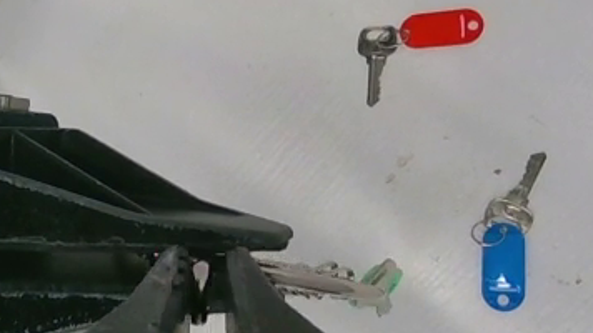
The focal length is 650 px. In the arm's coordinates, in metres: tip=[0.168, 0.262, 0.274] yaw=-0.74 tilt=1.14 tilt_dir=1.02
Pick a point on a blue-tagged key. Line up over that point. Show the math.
Blue-tagged key: pixel (508, 217)
Where the gripper would land: (220, 264)
Gap right in the picture ≈ 0.074 m
Gap up in the picture ≈ 0.046 m
Picture right, in the arm's axes = (cos(yaw), sin(yaw)) = (cos(-0.74), sin(-0.74)) = (0.738, -0.674)
Picture up, in the arm's axes = (-sin(yaw), cos(yaw)) = (0.674, 0.738)
Move = gap right × picture right + gap up × picture up = 0.074 × (0.738, -0.674) + 0.046 × (0.674, 0.738) = (0.086, -0.016) m
Goal = tip + move = (0.168, 0.262) + (0.086, -0.016) = (0.254, 0.246) m
Distance to move = √(0.086² + (-0.016)²) = 0.087 m
Lined up before moving (within 0.02 m)? 0.087 ≥ 0.02, so no
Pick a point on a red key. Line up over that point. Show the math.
Red key: pixel (438, 29)
Where the gripper would land: (220, 264)
Gap right in the picture ≈ 0.045 m
Gap up in the picture ≈ 0.166 m
Picture right, in the arm's axes = (cos(yaw), sin(yaw)) = (cos(-0.74), sin(-0.74)) = (0.738, -0.674)
Picture up, in the arm's axes = (-sin(yaw), cos(yaw)) = (0.674, 0.738)
Move = gap right × picture right + gap up × picture up = 0.045 × (0.738, -0.674) + 0.166 × (0.674, 0.738) = (0.145, 0.092) m
Goal = tip + move = (0.168, 0.262) + (0.145, 0.092) = (0.313, 0.354) m
Distance to move = √(0.145² + 0.092²) = 0.172 m
Lined up before moving (within 0.02 m)? 0.172 ≥ 0.02, so no
